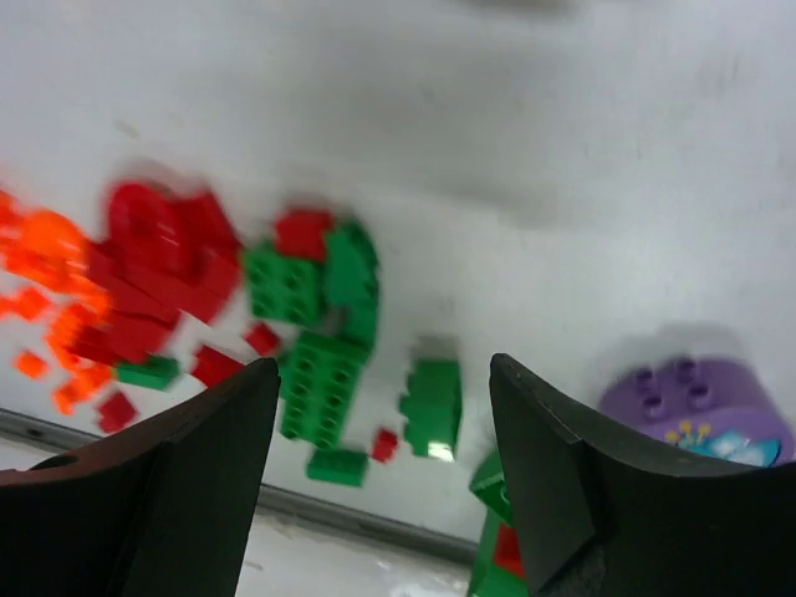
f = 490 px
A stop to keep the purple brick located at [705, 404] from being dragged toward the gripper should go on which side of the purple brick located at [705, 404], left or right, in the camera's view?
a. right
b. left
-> b.
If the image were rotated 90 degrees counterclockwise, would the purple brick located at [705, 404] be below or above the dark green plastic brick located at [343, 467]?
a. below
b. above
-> b.
